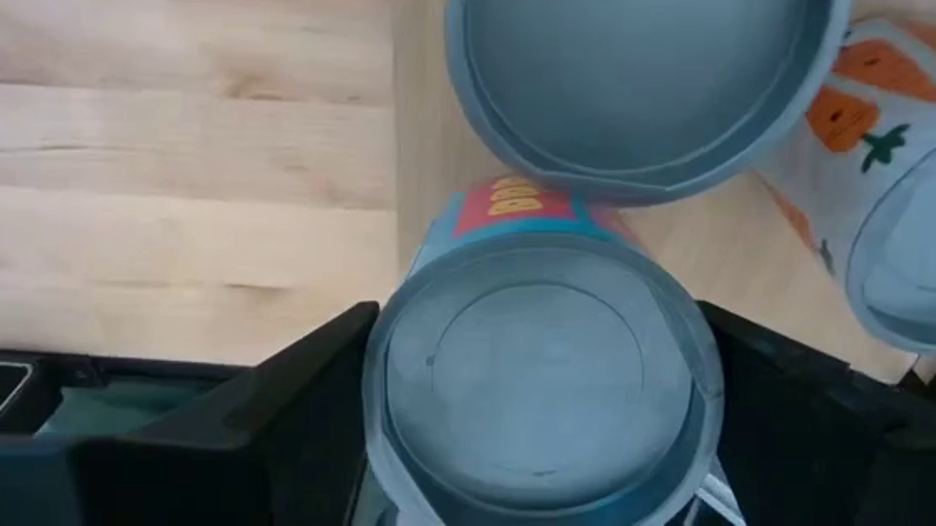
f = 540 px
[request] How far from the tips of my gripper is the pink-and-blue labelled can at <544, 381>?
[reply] 17 millimetres
